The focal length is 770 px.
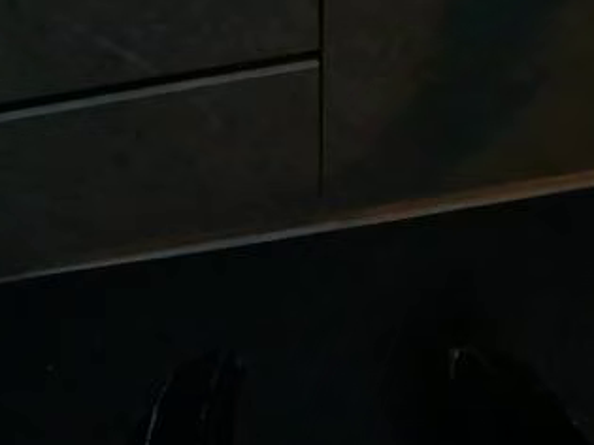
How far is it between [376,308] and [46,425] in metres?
0.34

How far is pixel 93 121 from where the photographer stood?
1.606ft

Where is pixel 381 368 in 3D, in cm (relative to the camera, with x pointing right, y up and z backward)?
(8.2, -14.1, -73.6)

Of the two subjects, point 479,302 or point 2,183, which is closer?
point 2,183

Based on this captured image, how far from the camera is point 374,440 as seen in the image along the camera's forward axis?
0.71 metres

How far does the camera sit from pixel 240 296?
2.524ft

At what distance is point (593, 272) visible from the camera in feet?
2.47

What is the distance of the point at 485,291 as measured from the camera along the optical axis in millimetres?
753

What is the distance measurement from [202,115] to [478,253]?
37.1 centimetres

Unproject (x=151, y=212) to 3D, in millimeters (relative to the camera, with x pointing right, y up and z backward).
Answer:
(-121, 9, -638)

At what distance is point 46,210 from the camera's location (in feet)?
1.98

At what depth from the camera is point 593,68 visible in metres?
0.53

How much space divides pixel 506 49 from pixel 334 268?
0.34m

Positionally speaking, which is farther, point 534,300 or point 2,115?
point 534,300

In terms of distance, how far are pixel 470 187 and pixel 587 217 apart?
16.2cm

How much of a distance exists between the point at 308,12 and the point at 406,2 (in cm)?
5.4

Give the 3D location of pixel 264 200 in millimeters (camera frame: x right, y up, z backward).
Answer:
(-28, 18, -650)

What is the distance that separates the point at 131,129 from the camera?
1.665 ft

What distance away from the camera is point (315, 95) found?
0.51 m

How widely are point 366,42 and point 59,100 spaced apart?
0.19 m

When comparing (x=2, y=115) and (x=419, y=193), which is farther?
(x=419, y=193)
